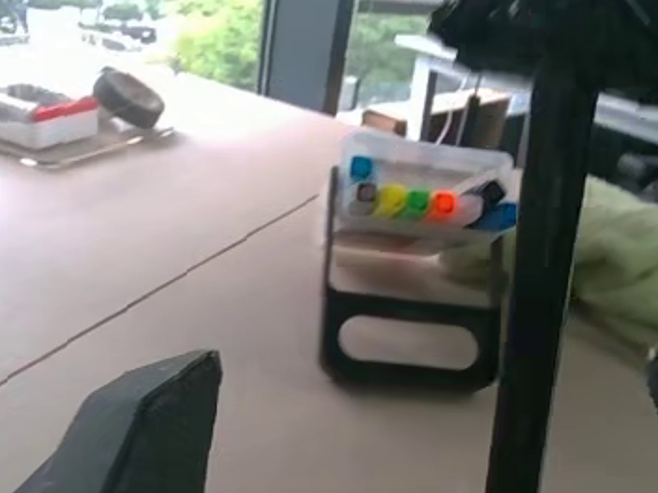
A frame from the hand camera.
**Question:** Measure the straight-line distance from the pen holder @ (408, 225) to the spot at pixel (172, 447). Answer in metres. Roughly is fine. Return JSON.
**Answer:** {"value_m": 0.23}

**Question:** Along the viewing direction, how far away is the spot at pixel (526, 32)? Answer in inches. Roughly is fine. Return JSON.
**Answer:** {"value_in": 5}

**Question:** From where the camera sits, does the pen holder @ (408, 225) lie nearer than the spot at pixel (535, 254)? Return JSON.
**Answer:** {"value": false}

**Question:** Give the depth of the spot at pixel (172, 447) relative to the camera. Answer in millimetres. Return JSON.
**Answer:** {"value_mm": 79}

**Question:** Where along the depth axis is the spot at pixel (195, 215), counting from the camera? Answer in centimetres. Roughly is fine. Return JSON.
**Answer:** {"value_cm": 44}

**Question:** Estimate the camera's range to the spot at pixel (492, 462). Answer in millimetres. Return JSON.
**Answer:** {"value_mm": 122}

